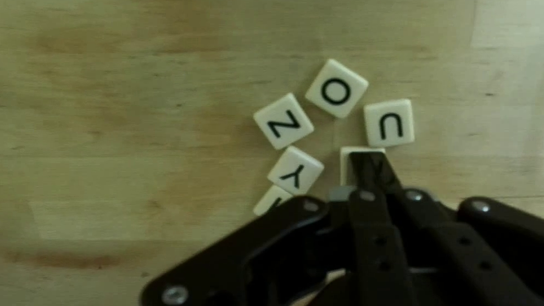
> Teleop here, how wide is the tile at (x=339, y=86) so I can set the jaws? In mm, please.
19 millimetres
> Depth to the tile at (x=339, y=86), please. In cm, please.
15.7 centimetres
